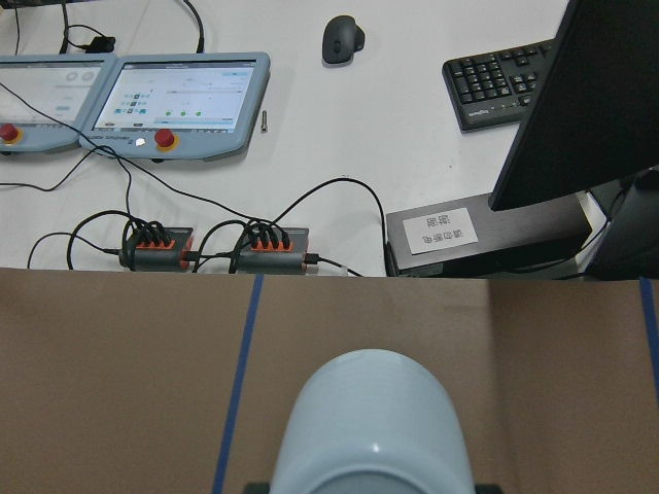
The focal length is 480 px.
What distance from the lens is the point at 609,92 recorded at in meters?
0.358

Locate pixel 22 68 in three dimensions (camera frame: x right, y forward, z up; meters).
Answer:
(-0.595, 0.914, 0.342)

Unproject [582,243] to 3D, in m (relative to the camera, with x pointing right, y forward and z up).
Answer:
(0.298, 0.565, 0.002)

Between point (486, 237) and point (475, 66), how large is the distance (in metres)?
0.342

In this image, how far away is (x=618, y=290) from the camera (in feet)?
1.553

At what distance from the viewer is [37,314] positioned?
56.3 cm

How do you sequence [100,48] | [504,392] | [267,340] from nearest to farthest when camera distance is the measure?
[504,392] → [267,340] → [100,48]

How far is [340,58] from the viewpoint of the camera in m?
0.819

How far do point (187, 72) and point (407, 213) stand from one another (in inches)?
19.66

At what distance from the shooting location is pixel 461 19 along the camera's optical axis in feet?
2.741

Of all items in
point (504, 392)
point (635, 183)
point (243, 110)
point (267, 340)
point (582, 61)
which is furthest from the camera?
point (243, 110)

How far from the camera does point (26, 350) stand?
542 mm

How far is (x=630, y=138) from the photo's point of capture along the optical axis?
427mm

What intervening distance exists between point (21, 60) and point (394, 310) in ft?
2.964

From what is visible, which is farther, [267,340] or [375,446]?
[267,340]

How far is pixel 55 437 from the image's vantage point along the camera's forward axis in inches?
19.30

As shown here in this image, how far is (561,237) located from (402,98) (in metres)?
0.352

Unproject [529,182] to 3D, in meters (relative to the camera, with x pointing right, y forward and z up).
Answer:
(0.192, 0.459, 0.061)

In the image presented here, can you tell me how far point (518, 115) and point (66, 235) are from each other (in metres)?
0.715

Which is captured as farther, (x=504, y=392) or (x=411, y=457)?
(x=504, y=392)

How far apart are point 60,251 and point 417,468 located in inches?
29.07

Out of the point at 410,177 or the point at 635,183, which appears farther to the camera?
the point at 410,177

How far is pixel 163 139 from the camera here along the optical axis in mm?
743
